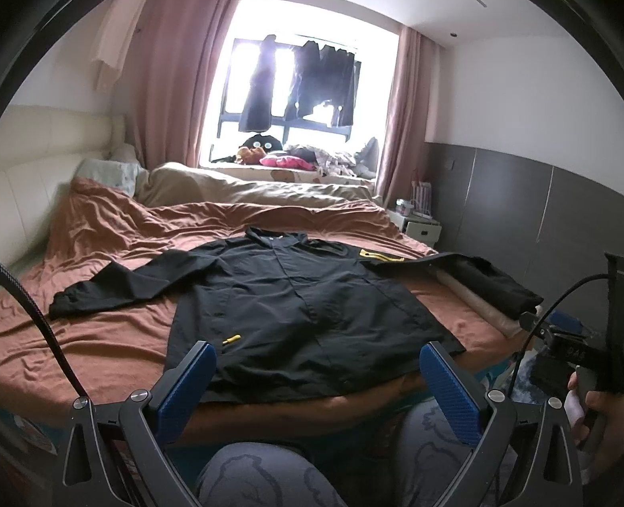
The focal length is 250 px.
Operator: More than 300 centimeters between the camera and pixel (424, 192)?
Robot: No
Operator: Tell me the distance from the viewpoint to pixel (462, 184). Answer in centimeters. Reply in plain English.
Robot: Pixel (462, 184) lies at roughly 165.3 centimeters from the camera.
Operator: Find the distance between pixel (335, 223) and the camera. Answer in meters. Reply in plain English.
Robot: The z-distance from the camera to pixel (335, 223) is 1.124 meters.
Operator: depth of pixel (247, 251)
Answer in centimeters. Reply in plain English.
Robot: The distance between the lens and pixel (247, 251) is 74.3 centimeters.
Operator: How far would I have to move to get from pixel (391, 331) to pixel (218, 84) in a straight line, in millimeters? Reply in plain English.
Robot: Measured in 3D, the distance from pixel (391, 331) to pixel (218, 84) is 2201 millimeters.
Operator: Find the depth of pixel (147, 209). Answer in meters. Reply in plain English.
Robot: The z-distance from the camera to pixel (147, 209) is 0.914 meters.
